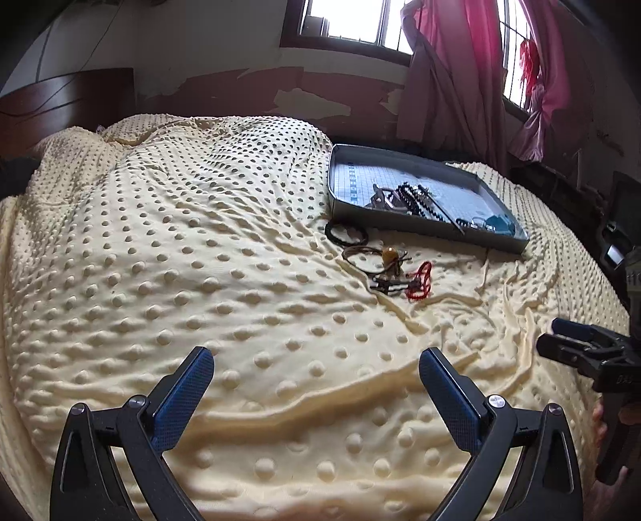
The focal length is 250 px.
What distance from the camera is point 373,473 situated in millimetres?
96

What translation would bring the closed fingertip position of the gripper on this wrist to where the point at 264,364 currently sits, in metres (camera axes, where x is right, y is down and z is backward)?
(-0.029, 0.013, 0.000)

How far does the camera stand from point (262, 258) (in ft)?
0.632

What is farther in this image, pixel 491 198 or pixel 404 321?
pixel 491 198

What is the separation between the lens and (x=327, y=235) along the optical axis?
0.279 metres

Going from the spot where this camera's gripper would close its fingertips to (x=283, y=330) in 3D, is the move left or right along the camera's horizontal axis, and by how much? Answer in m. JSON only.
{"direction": "left", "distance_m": 0.021}

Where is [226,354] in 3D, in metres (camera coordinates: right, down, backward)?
(-0.051, 0.043, -0.129)

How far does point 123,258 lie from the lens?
149 mm

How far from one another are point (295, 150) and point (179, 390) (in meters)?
0.486

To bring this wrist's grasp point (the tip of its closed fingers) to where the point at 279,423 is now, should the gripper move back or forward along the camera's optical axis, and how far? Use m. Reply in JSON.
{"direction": "back", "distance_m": 0.021}

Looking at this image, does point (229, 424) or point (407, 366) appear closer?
point (229, 424)

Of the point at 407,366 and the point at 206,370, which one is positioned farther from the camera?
the point at 407,366

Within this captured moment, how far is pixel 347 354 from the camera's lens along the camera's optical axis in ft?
0.490

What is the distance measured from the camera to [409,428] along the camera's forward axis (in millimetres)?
115

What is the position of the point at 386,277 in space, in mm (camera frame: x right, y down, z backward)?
(69, -2, -237)

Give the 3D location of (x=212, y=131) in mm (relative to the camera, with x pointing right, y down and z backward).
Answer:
(-281, -398, -533)

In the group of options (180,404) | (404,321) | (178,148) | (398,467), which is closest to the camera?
(180,404)

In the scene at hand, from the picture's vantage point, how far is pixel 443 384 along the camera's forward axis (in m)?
0.081

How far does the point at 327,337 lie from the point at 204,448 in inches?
3.97

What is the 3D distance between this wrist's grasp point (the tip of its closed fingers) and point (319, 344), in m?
0.021

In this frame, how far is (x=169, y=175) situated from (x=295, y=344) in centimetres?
32.2

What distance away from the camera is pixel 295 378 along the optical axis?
12.9 centimetres

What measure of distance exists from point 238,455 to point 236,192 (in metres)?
0.262

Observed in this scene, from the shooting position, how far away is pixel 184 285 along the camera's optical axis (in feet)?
0.495

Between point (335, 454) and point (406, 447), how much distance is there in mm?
39

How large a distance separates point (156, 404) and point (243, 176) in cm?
30.7

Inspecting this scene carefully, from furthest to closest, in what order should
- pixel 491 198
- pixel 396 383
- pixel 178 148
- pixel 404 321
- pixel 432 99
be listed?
1. pixel 432 99
2. pixel 491 198
3. pixel 178 148
4. pixel 404 321
5. pixel 396 383
